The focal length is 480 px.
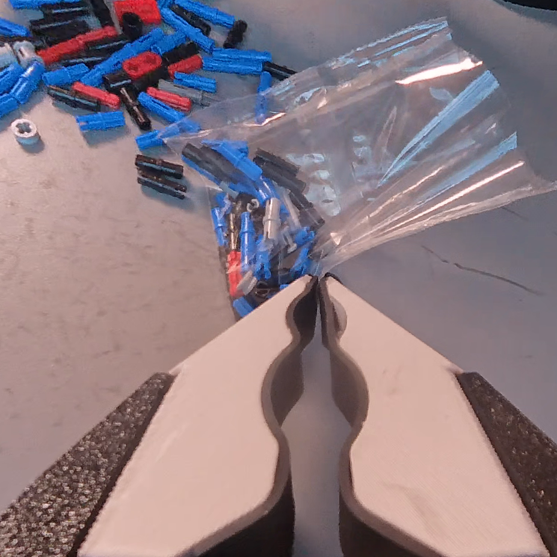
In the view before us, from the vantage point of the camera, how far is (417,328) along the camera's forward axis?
0.18 m

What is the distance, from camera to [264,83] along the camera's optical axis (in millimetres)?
211

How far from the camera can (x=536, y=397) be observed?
0.17m

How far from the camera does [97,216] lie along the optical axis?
0.17 m

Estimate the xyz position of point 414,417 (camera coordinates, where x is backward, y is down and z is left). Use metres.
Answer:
(-0.083, 0.026, -0.025)

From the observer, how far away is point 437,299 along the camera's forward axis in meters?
0.19

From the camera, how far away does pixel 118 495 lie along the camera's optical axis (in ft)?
0.23

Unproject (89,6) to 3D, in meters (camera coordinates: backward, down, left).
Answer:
(-0.210, -0.101, 0.070)

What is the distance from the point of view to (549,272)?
0.672ft

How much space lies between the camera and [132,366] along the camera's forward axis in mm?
153

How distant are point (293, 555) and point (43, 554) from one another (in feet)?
0.30

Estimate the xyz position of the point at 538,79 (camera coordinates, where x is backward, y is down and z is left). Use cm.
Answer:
(-26.1, -10.4, -14.2)

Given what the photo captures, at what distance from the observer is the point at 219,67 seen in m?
0.21
